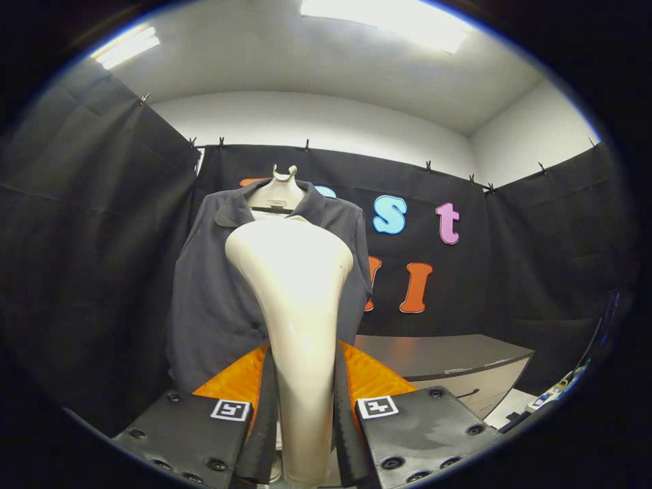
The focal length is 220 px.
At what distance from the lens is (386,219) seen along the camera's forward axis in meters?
1.275

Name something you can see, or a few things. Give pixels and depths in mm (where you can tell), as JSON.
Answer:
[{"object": "dark grey collared shirt", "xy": [205, 284], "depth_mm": 437}, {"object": "cream-white garment steamer", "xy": [296, 305], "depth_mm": 123}, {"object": "grey table", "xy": [449, 364], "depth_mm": 407}, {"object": "pale mannequin hanger", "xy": [280, 193]}]

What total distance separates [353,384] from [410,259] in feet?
4.133

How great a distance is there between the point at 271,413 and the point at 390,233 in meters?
1.271

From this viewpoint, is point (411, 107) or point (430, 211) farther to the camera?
point (411, 107)

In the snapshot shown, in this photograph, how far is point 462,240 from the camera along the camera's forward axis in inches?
51.69

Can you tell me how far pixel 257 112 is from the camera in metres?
1.994

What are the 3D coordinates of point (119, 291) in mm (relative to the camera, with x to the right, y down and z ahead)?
(-826, 210, 583)

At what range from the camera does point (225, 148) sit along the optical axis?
4.419 ft

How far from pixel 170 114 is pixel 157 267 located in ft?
8.651

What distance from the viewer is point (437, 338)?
660 mm

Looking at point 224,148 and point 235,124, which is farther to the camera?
point 235,124

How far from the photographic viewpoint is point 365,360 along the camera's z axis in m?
0.110

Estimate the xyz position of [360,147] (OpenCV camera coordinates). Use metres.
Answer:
(0.363, -1.116, 2.032)

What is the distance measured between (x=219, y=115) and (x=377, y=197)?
84.74 inches

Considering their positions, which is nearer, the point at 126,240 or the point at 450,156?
the point at 126,240

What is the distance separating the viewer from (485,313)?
1213 mm

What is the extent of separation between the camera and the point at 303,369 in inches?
3.99
